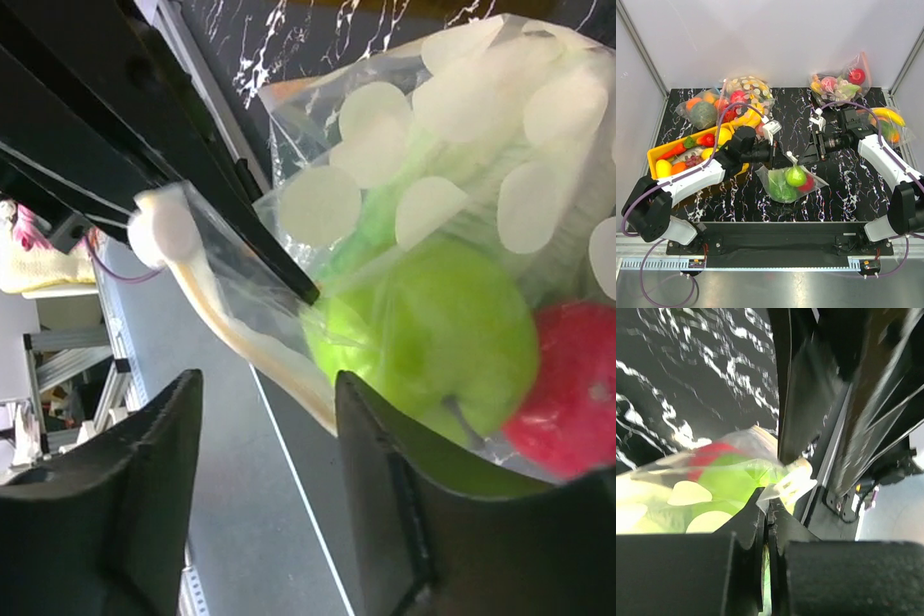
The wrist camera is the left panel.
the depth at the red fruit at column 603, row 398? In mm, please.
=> 174 millimeters
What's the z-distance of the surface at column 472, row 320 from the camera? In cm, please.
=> 16.7 centimeters
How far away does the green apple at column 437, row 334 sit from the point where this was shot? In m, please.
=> 0.165 meters
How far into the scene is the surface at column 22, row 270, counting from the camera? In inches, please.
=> 79.4 inches
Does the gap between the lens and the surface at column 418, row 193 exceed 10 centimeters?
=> yes
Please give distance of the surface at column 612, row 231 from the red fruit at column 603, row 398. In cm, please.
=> 5.9 centimeters
